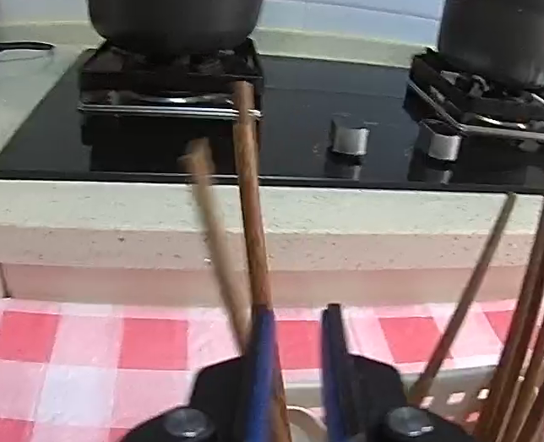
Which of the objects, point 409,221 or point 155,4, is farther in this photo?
point 155,4

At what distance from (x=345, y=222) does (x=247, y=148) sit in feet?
0.90

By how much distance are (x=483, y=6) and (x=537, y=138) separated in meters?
0.19

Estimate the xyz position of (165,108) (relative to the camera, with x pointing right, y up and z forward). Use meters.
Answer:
(-0.120, 0.125, 0.569)

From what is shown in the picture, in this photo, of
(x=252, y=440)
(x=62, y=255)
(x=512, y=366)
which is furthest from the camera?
(x=62, y=255)

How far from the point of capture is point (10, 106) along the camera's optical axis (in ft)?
1.91

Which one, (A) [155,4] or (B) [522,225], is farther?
(A) [155,4]

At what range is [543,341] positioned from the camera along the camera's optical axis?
20.0 centimetres

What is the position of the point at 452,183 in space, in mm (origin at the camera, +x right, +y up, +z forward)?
(182, 37, 505)

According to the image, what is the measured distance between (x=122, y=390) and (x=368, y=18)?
0.80 meters

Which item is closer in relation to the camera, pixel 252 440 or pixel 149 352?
pixel 252 440

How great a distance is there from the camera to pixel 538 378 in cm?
21.7

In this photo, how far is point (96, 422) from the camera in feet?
1.12

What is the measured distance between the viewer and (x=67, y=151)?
473 millimetres

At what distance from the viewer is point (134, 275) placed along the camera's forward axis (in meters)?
0.43

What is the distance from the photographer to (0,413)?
0.33 metres

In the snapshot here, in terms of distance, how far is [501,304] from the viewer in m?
0.50

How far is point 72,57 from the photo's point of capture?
30.48 inches

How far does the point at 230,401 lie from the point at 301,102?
598mm

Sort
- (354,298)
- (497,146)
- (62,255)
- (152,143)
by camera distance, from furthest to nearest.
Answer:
(497,146), (152,143), (354,298), (62,255)

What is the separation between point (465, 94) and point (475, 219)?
240 mm

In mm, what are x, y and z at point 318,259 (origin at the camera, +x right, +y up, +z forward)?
(37, -32, 424)

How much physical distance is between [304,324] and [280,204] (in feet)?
0.35
